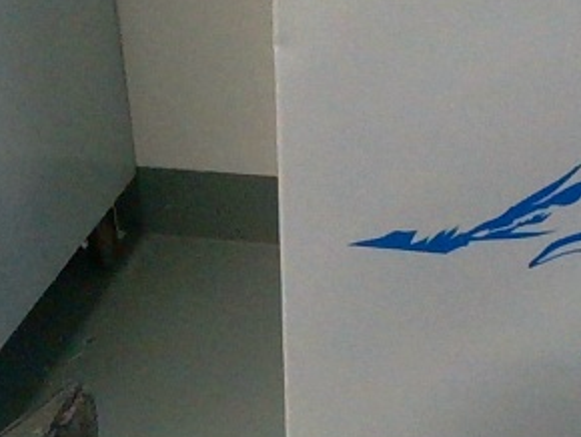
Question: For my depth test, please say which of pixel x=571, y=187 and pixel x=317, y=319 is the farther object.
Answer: pixel x=317, y=319

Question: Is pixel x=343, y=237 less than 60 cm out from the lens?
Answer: yes

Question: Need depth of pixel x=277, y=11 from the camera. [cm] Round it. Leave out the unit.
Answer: 33

